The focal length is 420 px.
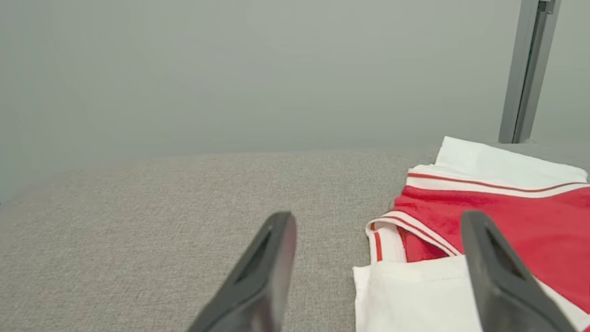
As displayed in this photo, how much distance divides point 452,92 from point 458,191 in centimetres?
44.7

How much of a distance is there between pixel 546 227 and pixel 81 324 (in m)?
0.305

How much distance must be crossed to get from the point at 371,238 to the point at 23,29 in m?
0.710

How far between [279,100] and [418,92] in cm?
24.4

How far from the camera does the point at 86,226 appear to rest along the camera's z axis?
1.221 ft

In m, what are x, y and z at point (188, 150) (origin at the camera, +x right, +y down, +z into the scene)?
(-0.186, -0.028, 0.816)

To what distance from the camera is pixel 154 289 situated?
28.3cm

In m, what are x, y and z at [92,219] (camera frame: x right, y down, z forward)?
(-0.163, 0.045, 0.381)

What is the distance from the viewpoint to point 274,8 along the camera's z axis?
688mm

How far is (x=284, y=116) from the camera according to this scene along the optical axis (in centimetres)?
76.7

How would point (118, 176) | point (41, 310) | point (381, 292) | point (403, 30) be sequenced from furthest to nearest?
point (403, 30), point (118, 176), point (41, 310), point (381, 292)

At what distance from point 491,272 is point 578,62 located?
77.6 cm

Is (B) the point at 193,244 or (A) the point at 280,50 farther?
(A) the point at 280,50

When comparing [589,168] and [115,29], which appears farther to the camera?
[115,29]

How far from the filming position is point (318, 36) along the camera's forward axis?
0.696m

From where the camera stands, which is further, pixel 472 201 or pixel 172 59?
pixel 172 59

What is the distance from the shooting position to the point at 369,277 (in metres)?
0.251

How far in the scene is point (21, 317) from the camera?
28.2 cm

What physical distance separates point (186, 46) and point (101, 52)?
0.137m

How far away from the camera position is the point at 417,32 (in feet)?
2.199

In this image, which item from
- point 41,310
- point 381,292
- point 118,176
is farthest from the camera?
point 118,176

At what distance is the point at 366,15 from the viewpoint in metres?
0.671

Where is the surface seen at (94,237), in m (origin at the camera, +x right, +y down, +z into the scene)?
(-0.150, 0.055, 0.354)
